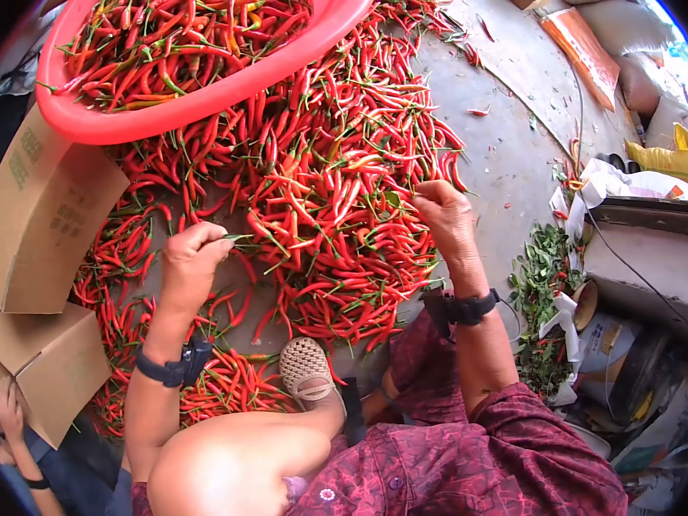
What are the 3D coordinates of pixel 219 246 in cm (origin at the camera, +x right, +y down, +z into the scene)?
(-14.5, -1.4, 28.6)

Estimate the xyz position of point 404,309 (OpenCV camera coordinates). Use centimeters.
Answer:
(11.9, 10.0, 50.2)

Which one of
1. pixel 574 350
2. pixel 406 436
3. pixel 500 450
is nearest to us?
pixel 500 450

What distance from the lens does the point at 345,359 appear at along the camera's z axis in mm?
498

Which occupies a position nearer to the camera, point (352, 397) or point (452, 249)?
point (452, 249)

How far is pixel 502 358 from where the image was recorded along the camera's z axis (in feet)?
0.939

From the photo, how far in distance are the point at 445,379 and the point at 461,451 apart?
0.221 metres

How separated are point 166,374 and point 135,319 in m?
0.324

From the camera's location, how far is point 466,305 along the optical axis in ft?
1.010

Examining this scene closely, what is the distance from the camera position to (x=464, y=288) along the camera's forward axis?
316 mm

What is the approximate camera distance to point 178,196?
408 millimetres

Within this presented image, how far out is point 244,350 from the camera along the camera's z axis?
0.471 m

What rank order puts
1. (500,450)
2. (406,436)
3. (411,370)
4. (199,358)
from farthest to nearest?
1. (411,370)
2. (199,358)
3. (406,436)
4. (500,450)

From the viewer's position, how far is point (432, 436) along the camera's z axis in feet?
0.714

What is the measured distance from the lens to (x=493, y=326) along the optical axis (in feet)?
0.978

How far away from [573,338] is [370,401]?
1.941ft

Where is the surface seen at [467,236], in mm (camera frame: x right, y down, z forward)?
(160, -28, 317)

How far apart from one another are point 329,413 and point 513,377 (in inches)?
11.70

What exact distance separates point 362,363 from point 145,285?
1.548 ft

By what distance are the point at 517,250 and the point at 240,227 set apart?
0.606 meters

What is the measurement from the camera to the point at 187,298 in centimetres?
24.7

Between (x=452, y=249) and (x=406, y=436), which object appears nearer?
(x=406, y=436)
